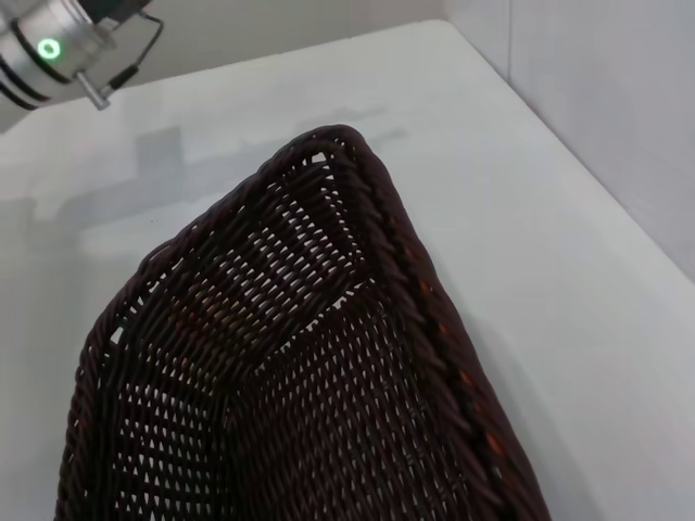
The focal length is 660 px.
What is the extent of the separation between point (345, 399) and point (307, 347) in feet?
0.164

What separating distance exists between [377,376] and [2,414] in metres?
0.251

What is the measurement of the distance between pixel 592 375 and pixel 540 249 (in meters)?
0.118

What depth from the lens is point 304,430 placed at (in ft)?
1.276

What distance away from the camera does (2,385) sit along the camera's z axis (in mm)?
454

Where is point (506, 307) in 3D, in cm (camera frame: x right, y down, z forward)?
(10.5, 3.2, 45.5)

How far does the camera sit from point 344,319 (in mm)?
425

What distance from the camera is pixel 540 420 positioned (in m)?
0.387

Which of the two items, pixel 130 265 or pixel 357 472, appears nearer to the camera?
pixel 357 472

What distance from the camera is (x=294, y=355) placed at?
0.426 metres

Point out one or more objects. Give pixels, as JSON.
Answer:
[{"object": "green light", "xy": [43, 49]}]

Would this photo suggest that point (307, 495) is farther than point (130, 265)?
No

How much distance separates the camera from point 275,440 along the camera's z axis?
393mm

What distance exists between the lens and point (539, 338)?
43.2 cm

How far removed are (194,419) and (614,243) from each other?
0.319 m

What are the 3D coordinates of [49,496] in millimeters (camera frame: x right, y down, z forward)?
(-180, 139, 392)

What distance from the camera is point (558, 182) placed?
0.549 meters
